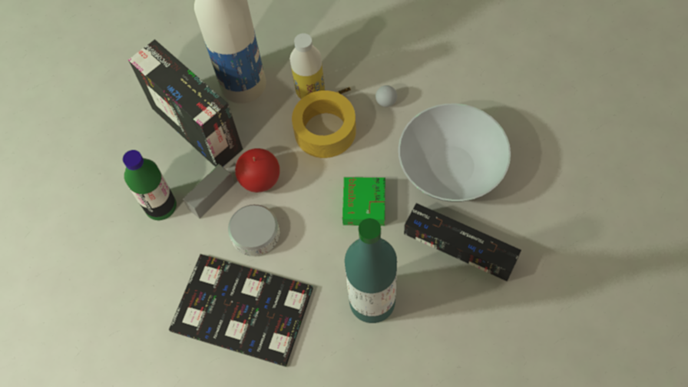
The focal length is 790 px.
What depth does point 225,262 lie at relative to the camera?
1332 millimetres

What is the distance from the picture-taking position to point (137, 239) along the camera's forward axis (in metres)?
1.370

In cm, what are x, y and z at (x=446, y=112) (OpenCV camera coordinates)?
(18.3, -14.4, 140.5)

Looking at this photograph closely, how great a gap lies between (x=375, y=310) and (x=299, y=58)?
454mm

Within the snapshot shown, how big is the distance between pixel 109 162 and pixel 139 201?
16.0 centimetres

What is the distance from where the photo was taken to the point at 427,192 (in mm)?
1347

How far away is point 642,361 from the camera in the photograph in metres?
1.240

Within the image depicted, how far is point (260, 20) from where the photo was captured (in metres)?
1.567

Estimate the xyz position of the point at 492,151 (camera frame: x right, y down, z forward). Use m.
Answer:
(0.262, -0.074, 1.389)

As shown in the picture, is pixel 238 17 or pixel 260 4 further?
pixel 260 4

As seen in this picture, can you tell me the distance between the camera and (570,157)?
140.3 centimetres

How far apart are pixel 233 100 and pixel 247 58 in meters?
0.125

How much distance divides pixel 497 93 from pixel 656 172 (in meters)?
0.315

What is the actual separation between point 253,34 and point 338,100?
0.190 m

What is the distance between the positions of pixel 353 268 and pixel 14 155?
28.78 inches

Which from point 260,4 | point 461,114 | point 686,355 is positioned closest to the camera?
point 686,355

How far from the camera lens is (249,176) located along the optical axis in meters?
1.343

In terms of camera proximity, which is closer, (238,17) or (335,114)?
(238,17)

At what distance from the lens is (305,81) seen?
55.25 inches

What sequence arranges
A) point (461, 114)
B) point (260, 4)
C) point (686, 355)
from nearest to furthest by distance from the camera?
point (686, 355) < point (461, 114) < point (260, 4)

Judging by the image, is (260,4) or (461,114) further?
(260,4)

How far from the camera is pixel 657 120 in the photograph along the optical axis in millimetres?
1428

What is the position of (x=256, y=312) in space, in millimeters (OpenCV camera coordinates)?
(-143, 196, 1291)
